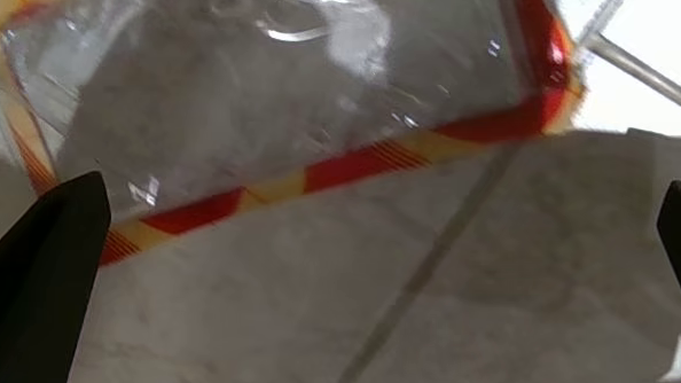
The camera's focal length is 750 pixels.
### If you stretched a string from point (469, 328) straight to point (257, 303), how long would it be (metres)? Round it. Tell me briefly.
The actual distance between point (469, 328) and point (257, 303) is close to 0.05 metres.

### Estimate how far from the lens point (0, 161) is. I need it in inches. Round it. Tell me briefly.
The distance between the lens and point (0, 161) is 7 inches.

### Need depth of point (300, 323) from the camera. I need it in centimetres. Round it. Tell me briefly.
Relative to the camera, point (300, 323) sits at a depth of 17 centimetres.

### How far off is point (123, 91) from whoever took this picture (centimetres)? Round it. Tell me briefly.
Along the camera's viewing axis, point (123, 91) is 17 centimetres out.

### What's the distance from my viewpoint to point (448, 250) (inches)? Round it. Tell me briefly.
Point (448, 250) lies at roughly 6 inches from the camera.

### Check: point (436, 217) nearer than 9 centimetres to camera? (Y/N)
N

